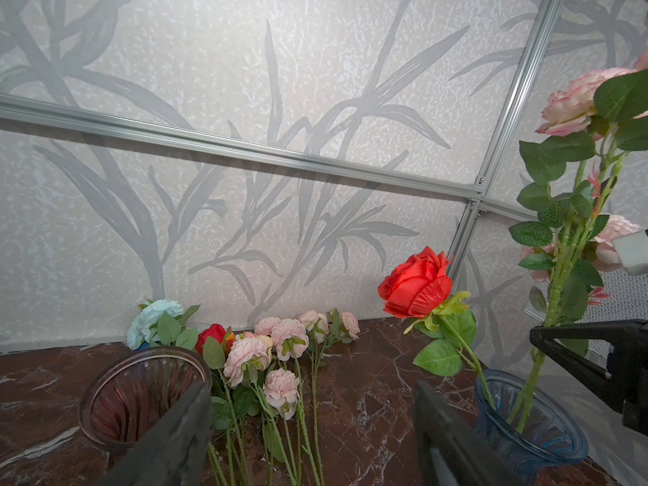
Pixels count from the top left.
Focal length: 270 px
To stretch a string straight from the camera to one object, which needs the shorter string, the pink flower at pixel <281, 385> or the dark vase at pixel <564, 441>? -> The dark vase
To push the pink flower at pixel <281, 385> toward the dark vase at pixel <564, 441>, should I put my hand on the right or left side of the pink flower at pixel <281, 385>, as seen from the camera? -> Left
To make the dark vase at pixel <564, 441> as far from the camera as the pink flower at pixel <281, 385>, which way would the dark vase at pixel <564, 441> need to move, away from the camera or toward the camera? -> Away from the camera
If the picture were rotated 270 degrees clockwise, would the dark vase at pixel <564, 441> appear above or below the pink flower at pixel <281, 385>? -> Above
